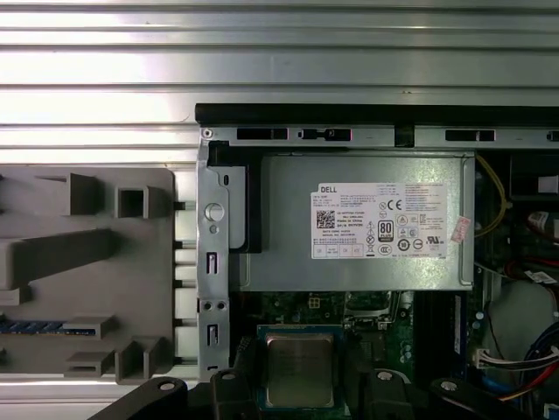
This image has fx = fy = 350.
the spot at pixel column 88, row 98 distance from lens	0.350 metres
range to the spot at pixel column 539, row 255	0.347 metres
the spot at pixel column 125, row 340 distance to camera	0.345 metres
